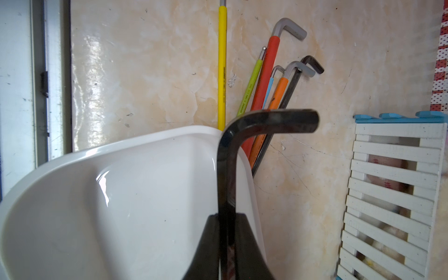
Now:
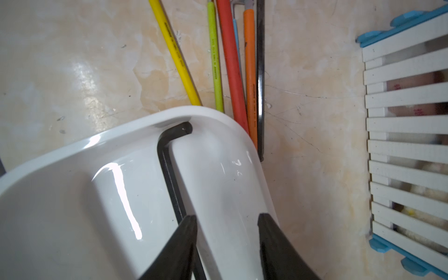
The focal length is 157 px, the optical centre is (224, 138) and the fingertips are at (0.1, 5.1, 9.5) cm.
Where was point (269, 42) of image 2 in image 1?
[295, 100]
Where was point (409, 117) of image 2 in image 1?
[380, 186]
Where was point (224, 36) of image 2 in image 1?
[258, 87]
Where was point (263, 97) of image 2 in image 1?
[280, 140]
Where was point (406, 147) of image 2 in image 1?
[375, 209]
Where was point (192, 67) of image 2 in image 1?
[237, 103]
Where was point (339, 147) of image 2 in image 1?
[325, 195]
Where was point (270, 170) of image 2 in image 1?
[272, 199]
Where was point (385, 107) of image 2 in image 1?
[364, 174]
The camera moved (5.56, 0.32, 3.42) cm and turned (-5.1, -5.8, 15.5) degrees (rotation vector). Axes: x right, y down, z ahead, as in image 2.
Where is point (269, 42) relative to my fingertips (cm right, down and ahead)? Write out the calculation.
In image 1: (295, 100)
Lens distortion: small
With the camera's turn undone = (295, 100) rotated by (5.1, 5.8, -15.5) degrees = (302, 61)
Disparity in x = 302 - 269 = 33 px
Pixels from centre = 302 - 224 = 78 px
Depth = (focal length * move right - pixels from centre * move ahead) / disparity = (157 * 5.56 - 78 * 3.42) / 33 = (872.92 - 266.76) / 33 = 606.16 / 33 = 18.4 cm
Right of the camera ≈ 5.2 cm
Down from the camera ≈ -10.5 cm
Offset = (right, down, depth) - fingertips = (5.2, -10.5, 18.4) - (0.1, 5.1, 9.5) = (5.1, -15.6, 8.9) cm
Would the fingertips close on that exact spot? no
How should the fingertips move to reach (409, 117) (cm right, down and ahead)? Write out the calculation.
In image 1: (380, 186)
Lens distortion: small, but non-square pixels can throw off triangulation
Depth by eye ≈ 19.4 cm
Right of the camera ≈ 23.0 cm
Down from the camera ≈ -2.4 cm
Offset = (right, down, depth) - fingertips = (23.0, -2.4, 19.4) - (0.1, 5.1, 9.5) = (22.9, -7.5, 9.9) cm
Would the fingertips close on that exact spot? no
